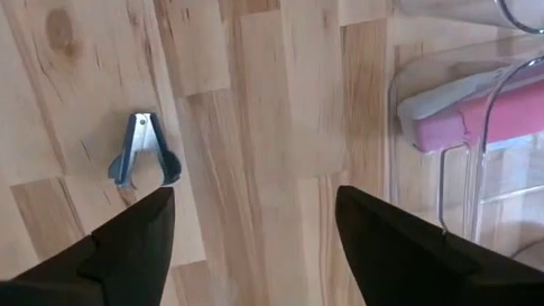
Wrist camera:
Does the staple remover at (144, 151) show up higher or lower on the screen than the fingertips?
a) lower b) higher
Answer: b
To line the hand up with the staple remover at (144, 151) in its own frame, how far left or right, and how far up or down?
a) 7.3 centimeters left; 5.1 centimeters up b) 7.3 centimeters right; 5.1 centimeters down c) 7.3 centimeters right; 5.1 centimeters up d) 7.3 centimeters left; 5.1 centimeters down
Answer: d
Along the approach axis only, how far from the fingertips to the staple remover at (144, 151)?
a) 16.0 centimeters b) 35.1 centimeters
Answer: a
